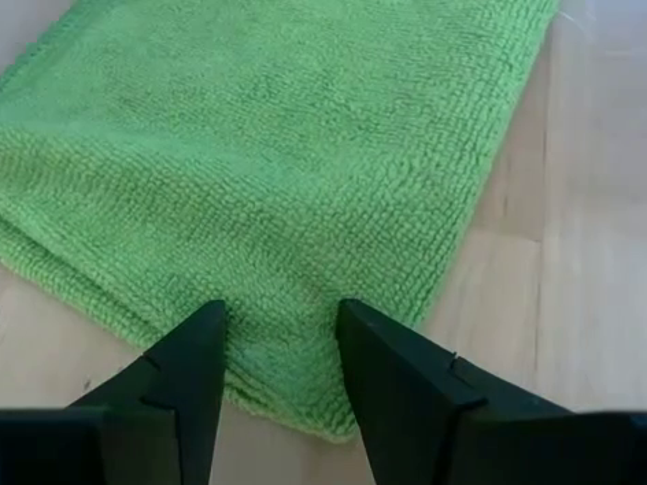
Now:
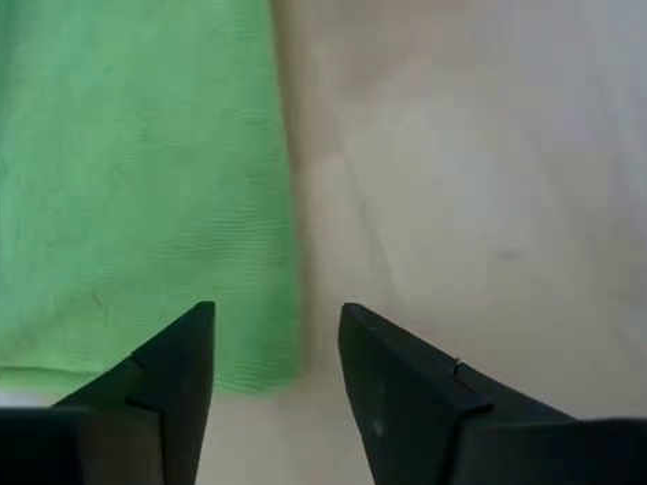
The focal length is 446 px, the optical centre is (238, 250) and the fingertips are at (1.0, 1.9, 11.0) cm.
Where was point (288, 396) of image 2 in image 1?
[323, 452]
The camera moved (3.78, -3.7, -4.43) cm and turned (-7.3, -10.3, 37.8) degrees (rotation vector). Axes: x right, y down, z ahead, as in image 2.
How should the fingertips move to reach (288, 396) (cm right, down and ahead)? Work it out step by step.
In image 1: (323, 452)
Lens distortion: small
Corrected for the turn = (323, 452) rotated by (7.3, 10.3, -37.8) degrees = (494, 281)
Disparity in x = 494 − 288 = 206 px
Pixels from centre = 494 − 238 = 256 px
Depth = (focal length × move right − pixels from centre × move ahead) ÷ disparity = (446 × 3.78 − 256 × (-4.43)) ÷ 206 = (1685.88 − (-1134.08)) ÷ 206 = 2819.96 ÷ 206 = 13.7 cm
Right of the camera = (x − centre x) × depth ÷ focal length = (288 − 238) × 13.7 ÷ 446 = 1.5 cm
Down from the camera = (y − centre y) × depth ÷ focal length = (396 − 250) × 13.7 ÷ 446 = 4.5 cm
From the fingertips = (right, down, depth) − fingertips = (1.5, 4.5, 13.7) − (1.0, 1.9, 11.0) = (0.5, 2.6, 2.7) cm
Is that point where the fingertips would close? no
